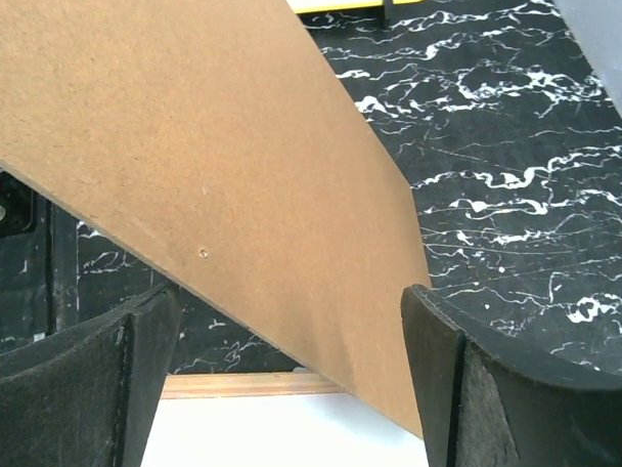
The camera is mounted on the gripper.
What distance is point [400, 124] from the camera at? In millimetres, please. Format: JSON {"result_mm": 560}
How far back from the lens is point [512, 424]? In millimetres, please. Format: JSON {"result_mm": 69}
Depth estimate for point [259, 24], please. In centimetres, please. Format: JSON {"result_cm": 25.7}
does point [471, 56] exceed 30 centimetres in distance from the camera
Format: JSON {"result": true}
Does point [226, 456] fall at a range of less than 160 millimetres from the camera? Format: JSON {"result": false}
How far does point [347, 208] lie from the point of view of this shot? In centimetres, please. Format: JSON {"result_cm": 29.4}
